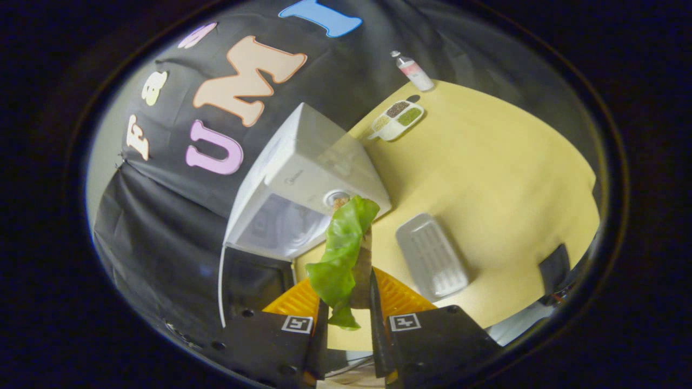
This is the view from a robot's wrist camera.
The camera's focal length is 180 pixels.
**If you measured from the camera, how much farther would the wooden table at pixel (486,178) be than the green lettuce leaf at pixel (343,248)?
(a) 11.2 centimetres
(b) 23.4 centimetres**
(a)

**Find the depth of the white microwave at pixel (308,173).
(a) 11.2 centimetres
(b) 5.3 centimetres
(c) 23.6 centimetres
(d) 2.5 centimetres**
(c)

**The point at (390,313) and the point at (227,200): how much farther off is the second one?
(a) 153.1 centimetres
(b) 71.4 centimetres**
(b)

